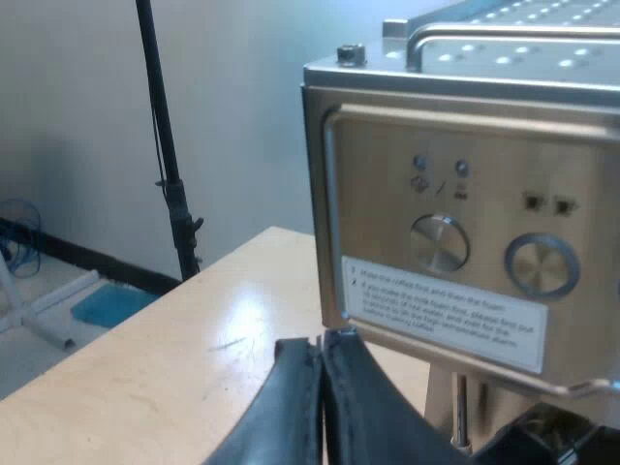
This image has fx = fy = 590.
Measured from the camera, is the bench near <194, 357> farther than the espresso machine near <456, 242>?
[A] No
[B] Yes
B
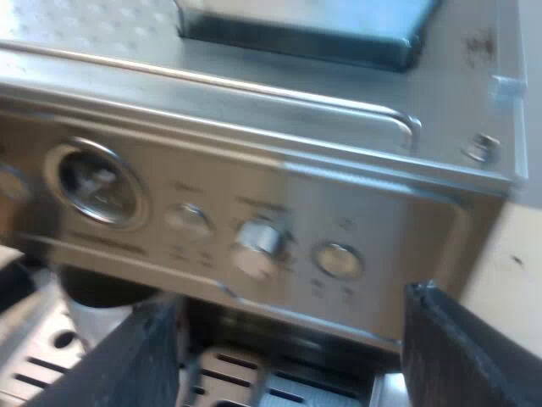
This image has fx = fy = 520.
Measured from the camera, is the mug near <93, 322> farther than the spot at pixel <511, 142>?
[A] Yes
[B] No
A
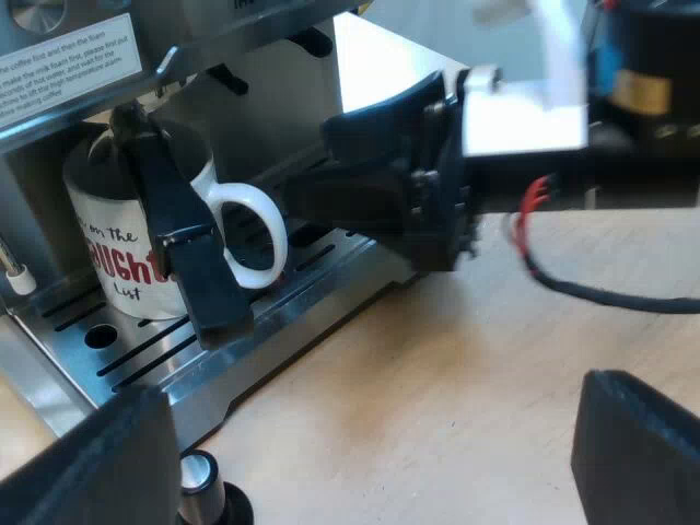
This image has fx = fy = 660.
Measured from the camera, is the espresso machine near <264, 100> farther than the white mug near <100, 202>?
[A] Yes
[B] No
A
